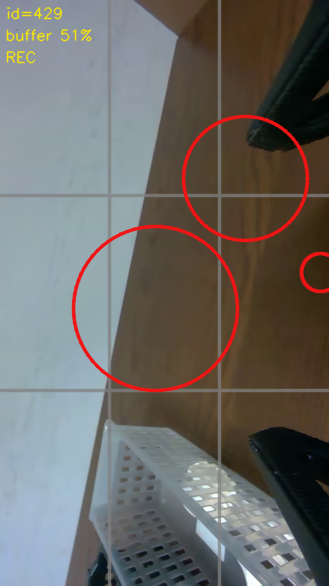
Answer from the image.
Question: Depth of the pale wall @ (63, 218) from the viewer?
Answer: 54.1 cm.

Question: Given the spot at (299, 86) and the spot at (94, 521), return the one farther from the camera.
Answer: The spot at (94, 521).

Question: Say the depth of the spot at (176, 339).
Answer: 43.5 cm.

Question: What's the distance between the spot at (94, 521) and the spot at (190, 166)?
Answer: 51.8 cm.

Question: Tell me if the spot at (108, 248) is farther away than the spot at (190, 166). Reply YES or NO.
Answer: YES.

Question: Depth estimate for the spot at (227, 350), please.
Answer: 34.4 cm.

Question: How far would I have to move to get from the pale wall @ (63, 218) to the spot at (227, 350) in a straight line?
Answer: 38.2 cm.

